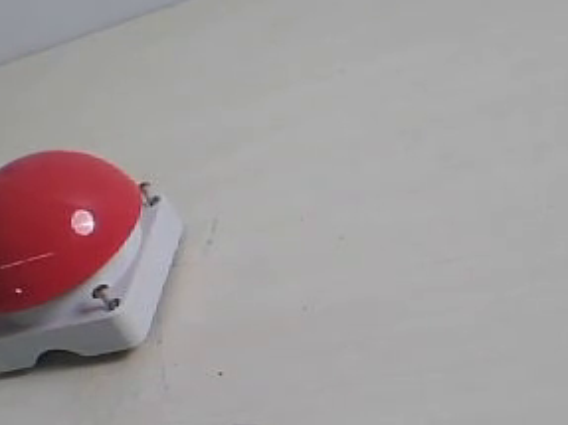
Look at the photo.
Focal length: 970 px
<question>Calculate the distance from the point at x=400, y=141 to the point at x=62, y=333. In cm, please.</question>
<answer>Somewhere around 18.1 cm.</answer>
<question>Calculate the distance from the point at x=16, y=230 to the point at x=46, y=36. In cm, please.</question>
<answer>Somewhere around 36.6 cm.</answer>
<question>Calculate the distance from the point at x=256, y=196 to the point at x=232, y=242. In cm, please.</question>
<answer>Somewhere around 3.2 cm.</answer>
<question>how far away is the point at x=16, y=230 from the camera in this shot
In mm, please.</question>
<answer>Its depth is about 405 mm.</answer>
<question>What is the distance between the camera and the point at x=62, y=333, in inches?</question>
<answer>16.1 in, roughly.</answer>
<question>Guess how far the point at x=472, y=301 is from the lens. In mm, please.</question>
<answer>367 mm from the camera.</answer>
